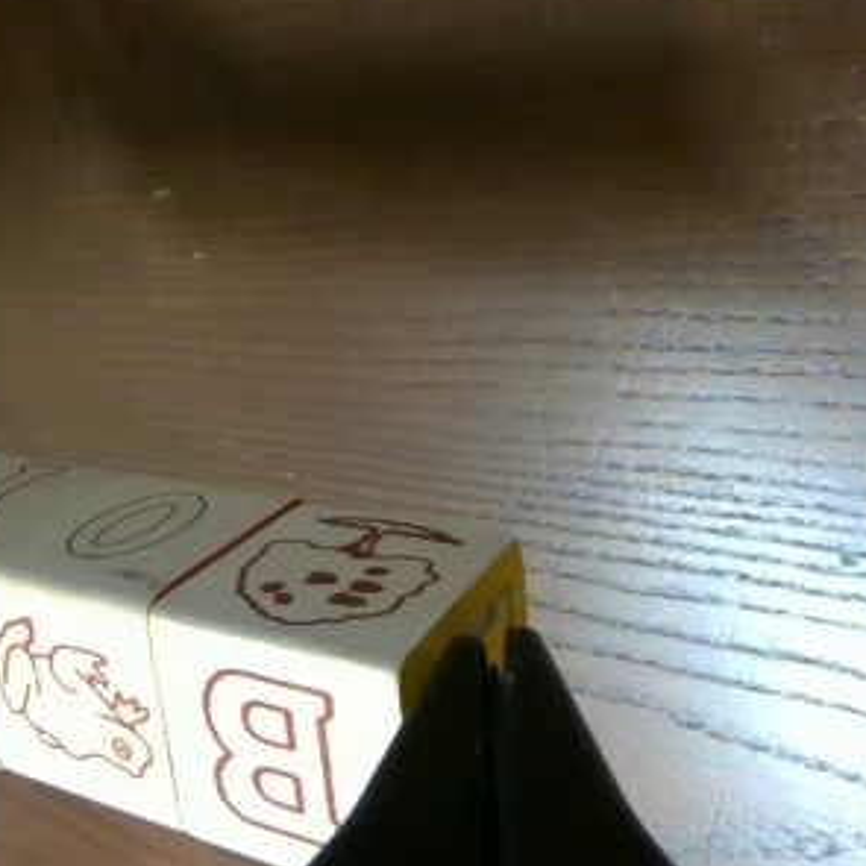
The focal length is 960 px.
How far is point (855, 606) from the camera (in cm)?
17.4
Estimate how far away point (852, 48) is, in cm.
15.0
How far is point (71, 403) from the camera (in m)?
0.264
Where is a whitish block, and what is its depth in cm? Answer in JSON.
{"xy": [303, 632], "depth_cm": 9.8}
